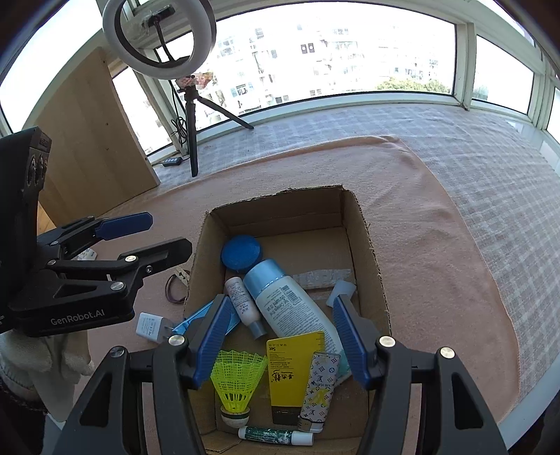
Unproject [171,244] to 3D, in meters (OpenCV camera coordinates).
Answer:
(-0.073, 0.001, 0.130)

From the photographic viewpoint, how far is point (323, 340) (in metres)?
0.17

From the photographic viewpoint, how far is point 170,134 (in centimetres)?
44.0

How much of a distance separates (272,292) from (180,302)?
0.14m

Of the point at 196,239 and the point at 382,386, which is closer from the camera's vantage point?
the point at 382,386

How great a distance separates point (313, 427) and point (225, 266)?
211 mm

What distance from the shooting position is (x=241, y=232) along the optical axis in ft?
0.92

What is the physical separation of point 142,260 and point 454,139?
0.58 metres

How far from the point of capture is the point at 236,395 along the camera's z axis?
152mm

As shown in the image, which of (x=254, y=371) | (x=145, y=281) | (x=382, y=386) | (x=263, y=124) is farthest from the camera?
(x=263, y=124)

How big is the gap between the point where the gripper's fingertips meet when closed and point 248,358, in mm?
85

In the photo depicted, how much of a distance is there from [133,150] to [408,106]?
0.72m

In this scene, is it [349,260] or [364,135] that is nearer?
[349,260]

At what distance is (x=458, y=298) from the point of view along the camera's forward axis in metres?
0.18

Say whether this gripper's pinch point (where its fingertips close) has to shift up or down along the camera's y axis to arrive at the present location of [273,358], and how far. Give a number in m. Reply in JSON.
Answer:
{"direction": "down", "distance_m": 0.064}

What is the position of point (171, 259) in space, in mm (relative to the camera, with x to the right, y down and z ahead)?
(-73, 11, 131)

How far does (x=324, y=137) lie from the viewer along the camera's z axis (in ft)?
1.32

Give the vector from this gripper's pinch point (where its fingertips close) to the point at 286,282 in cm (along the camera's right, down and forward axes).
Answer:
(0.4, 0.2, 8.0)

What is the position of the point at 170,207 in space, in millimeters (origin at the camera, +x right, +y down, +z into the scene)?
(-219, -71, 384)

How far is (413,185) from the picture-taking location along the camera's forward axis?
28.0 cm

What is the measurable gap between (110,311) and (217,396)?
0.557ft

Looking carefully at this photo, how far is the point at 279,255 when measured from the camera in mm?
263

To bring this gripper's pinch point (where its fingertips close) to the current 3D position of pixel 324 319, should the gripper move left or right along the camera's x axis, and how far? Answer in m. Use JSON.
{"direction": "right", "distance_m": 0.039}

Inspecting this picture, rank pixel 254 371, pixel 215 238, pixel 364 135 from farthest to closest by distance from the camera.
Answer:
pixel 364 135 > pixel 215 238 > pixel 254 371

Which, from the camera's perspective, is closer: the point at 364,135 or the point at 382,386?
the point at 382,386

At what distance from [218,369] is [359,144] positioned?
0.41 m

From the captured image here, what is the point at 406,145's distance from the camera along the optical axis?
0.33 metres
